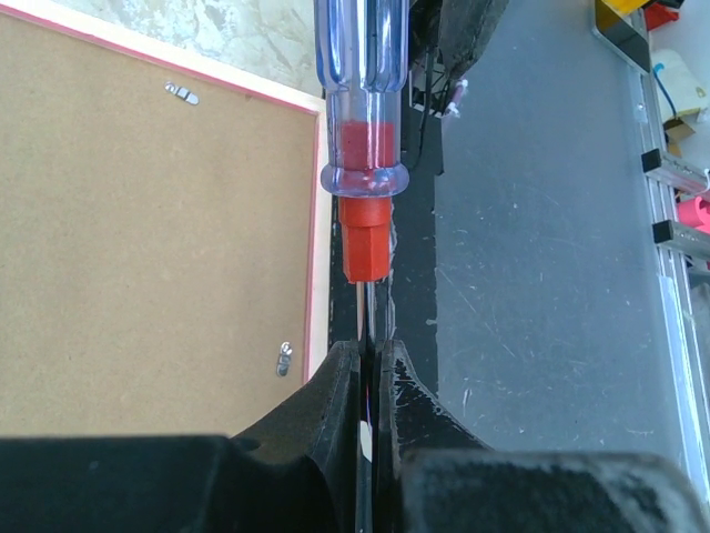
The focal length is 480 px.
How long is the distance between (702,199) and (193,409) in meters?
0.820

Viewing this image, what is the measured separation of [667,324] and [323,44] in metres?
0.686

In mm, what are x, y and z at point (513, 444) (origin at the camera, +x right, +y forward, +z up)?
(148, 432, -167)

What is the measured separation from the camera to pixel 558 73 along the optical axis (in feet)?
2.035

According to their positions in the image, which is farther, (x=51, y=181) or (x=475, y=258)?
(x=475, y=258)

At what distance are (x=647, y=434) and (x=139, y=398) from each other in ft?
1.818

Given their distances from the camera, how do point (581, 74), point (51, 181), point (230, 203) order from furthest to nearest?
point (581, 74) → point (230, 203) → point (51, 181)

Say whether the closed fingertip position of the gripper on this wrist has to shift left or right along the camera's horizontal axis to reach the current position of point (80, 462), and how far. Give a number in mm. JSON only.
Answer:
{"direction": "left", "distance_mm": 25}

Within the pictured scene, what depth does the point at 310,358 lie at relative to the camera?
13.75 inches

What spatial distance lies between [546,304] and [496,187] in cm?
13.9

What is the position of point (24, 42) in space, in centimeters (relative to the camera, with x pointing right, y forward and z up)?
(-20.2, 31.2, 13.8)

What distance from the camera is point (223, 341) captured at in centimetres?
32.7

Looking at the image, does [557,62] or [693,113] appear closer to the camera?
[557,62]

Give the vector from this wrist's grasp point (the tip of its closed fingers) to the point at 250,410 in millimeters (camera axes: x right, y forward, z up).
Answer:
(-75, 177, -70)

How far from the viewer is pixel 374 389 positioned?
107mm

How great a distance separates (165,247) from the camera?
1.059 feet

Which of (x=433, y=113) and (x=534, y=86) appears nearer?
(x=433, y=113)

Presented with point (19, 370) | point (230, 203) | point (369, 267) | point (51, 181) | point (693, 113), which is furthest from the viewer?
point (693, 113)

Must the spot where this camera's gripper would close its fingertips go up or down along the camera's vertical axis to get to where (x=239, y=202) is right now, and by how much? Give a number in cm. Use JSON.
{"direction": "up", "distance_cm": 7.2}

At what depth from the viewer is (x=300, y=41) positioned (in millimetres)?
427

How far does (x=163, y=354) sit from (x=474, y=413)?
0.263 metres

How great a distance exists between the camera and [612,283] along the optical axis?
1.878ft

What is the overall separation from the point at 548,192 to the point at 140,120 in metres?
0.430

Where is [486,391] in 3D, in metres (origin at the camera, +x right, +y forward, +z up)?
(0.122, 0.431, -0.116)

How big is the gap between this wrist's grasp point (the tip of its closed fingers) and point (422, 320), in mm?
272

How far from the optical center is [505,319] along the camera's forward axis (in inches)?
18.31

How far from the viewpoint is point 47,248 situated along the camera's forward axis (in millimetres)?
291
